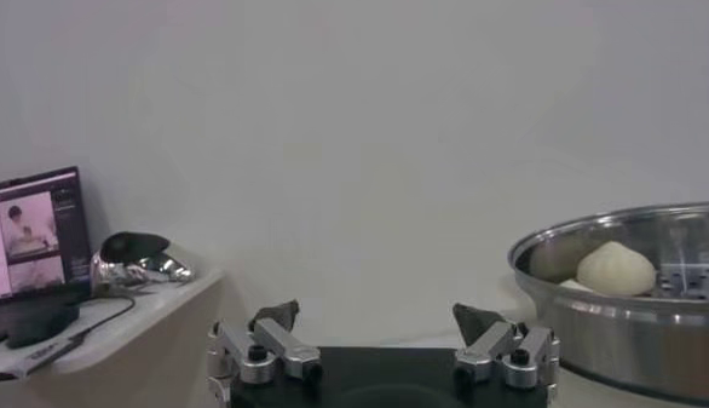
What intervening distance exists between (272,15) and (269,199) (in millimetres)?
329

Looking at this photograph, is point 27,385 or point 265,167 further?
point 27,385

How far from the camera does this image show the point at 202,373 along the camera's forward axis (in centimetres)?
79.7

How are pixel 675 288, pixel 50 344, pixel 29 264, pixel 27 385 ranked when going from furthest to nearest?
pixel 27 385 → pixel 29 264 → pixel 50 344 → pixel 675 288

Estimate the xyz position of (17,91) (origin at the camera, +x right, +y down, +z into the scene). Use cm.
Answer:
(-65.9, -21.9, 79.2)

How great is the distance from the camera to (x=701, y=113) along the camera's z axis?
64.2 cm

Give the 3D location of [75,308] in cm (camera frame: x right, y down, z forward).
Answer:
(-42.2, 15.7, 60.0)

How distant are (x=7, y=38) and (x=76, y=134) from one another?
22.4 cm

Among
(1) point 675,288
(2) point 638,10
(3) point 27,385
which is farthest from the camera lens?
(3) point 27,385

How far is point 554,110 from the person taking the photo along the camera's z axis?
2.215 feet

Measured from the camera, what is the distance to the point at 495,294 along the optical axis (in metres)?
0.713

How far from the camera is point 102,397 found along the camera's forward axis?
820 millimetres

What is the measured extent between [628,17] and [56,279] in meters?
1.105

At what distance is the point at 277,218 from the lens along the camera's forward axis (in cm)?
75.1

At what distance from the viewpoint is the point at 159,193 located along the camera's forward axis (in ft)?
2.542

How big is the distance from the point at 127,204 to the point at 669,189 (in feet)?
3.218

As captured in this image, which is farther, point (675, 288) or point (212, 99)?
point (212, 99)

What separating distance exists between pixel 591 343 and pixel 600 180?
475mm

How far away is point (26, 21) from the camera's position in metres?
0.780

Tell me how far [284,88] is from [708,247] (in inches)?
25.62

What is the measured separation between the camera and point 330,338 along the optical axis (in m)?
0.759

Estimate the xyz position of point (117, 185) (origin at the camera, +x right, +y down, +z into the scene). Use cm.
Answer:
(-46.2, -3.5, 78.3)

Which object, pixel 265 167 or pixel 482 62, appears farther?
pixel 265 167
